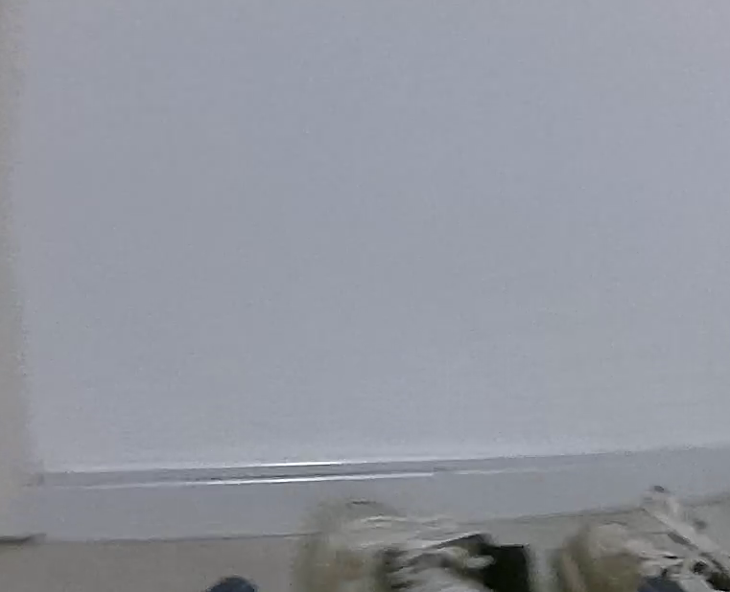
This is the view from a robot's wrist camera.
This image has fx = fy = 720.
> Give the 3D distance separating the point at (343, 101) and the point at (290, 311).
Roughly 15.8 cm.
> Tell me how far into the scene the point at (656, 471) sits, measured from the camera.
Roughly 62.5 cm.
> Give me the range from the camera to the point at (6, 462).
Roughly 49.1 cm.
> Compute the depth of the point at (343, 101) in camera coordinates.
Roughly 49.6 cm.
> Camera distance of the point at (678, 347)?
Roughly 60.3 cm.
